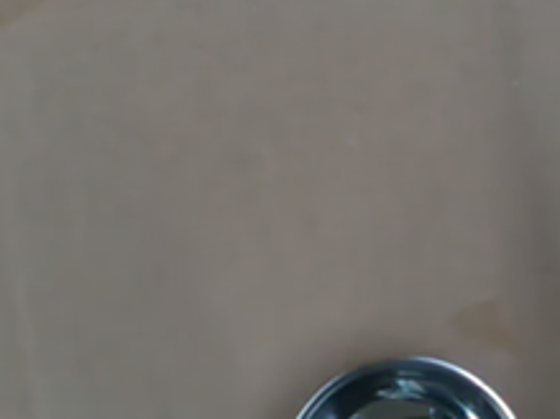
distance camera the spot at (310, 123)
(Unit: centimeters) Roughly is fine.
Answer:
The distance from the camera to the spot at (310, 123) is 28 centimeters.
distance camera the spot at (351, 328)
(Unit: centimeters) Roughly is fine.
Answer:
The distance from the camera to the spot at (351, 328) is 28 centimeters.
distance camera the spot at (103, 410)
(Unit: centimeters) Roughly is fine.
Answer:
The distance from the camera to the spot at (103, 410) is 28 centimeters.
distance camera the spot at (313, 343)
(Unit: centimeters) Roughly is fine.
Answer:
The distance from the camera to the spot at (313, 343) is 28 centimeters.
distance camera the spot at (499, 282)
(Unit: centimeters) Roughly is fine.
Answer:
The distance from the camera to the spot at (499, 282) is 27 centimeters.
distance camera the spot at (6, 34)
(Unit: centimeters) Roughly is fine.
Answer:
The distance from the camera to the spot at (6, 34) is 28 centimeters.
